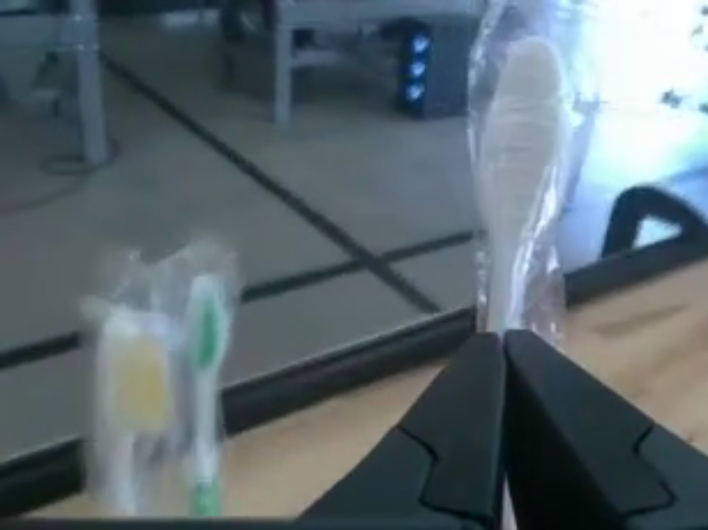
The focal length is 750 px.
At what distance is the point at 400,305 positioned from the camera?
2.274 meters

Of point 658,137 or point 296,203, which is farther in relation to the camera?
point 658,137

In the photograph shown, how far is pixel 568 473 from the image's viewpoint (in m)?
0.071

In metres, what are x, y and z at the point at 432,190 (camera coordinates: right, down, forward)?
(0.335, -0.315, 3.098)

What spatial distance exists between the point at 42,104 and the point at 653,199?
3.334 metres

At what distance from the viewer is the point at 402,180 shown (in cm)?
316.0

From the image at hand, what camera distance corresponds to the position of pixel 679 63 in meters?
4.684

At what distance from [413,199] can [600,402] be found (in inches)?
115.42

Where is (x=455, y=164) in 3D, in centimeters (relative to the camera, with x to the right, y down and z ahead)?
(46.9, -45.9, 335.9)

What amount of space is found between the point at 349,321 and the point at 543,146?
6.845ft

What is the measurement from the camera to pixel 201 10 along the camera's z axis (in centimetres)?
520.8

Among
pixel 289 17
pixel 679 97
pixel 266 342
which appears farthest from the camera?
pixel 679 97

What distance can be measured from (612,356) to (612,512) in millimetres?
491

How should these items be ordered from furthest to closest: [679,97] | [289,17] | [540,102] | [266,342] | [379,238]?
[679,97]
[289,17]
[379,238]
[266,342]
[540,102]

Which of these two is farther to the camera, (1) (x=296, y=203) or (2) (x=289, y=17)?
(2) (x=289, y=17)

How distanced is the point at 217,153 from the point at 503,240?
331.0 cm

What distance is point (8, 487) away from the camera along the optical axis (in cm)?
37.7

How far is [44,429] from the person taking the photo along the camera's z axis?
5.723 feet

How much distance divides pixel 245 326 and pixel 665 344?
1.701 meters

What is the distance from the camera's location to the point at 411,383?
0.481 metres

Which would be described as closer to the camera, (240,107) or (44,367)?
(44,367)

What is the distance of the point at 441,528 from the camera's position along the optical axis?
0.118ft

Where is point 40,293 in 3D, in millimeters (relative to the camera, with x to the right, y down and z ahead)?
(-891, 78, 2260)
